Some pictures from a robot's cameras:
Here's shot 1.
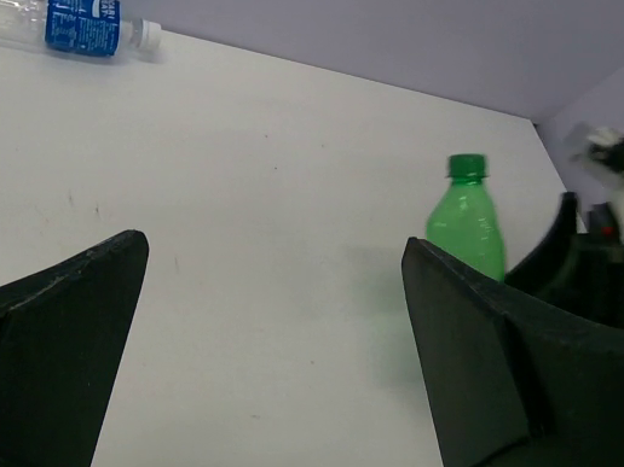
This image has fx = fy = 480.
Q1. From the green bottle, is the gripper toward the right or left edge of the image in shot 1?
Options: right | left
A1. left

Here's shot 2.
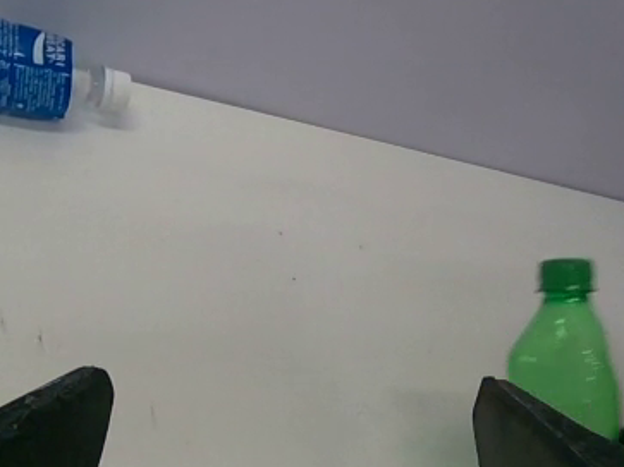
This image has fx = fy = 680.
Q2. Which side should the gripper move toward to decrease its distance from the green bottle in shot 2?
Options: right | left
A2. right

